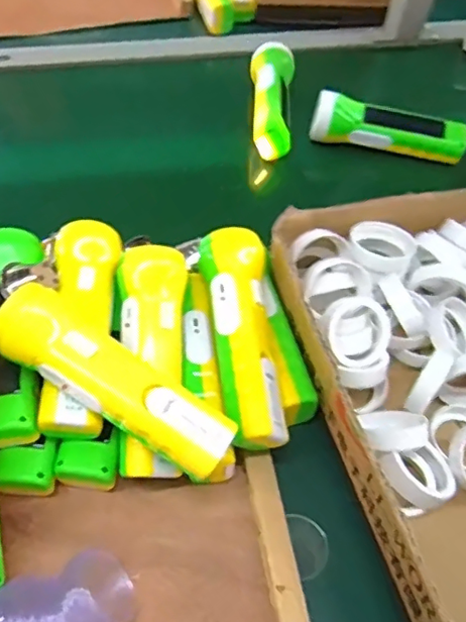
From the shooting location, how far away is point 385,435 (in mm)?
399

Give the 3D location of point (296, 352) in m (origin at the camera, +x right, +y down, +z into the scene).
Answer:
(0.048, 0.033, 0.447)

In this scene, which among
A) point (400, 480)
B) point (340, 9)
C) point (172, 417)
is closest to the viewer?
point (172, 417)

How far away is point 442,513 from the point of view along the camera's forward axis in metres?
0.43

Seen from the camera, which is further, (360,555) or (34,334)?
(360,555)

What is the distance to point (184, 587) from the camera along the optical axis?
0.37m

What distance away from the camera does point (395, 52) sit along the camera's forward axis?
868 millimetres

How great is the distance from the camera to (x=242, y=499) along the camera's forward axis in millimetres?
404

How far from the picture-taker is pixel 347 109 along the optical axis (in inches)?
26.05

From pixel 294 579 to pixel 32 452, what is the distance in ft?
0.63

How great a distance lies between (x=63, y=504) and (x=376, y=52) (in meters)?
0.76

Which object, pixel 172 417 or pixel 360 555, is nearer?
pixel 172 417

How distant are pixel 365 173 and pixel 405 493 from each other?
16.78 inches

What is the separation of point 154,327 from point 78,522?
14.6cm

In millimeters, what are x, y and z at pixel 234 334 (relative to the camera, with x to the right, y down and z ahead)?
(1, 17, 403)

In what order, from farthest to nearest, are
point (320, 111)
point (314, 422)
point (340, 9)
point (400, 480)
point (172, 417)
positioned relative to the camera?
point (340, 9) → point (320, 111) → point (314, 422) → point (400, 480) → point (172, 417)

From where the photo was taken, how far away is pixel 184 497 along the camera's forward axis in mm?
404

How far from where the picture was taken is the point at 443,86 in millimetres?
871

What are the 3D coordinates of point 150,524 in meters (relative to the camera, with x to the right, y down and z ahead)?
(-0.057, 0.149, 0.390)

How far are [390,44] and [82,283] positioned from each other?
2.104 ft

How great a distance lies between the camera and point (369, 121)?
675mm

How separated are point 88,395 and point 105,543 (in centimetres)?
10.9

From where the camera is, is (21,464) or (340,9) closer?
(21,464)
